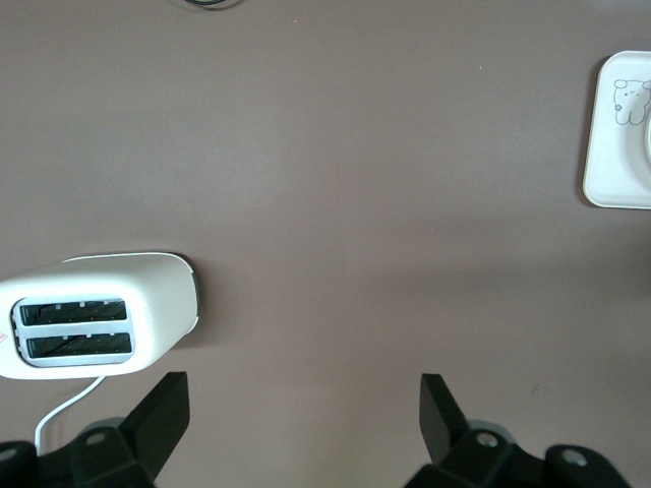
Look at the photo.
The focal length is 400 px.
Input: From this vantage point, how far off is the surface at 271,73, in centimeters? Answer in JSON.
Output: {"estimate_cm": 57.6}
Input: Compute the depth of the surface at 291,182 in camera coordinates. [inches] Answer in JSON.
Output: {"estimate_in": 23.5}
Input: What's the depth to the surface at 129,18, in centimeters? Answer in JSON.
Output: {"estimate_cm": 56.8}
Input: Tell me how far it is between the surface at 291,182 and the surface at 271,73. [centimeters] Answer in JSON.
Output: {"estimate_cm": 16.1}
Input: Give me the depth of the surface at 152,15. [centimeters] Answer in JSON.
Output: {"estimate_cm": 56.7}
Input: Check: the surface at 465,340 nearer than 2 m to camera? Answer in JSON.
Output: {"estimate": true}
